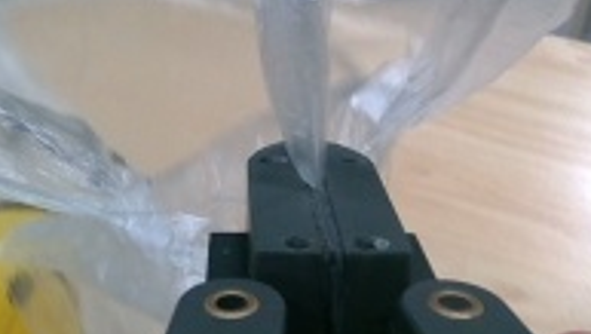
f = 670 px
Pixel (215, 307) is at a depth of 7 cm.
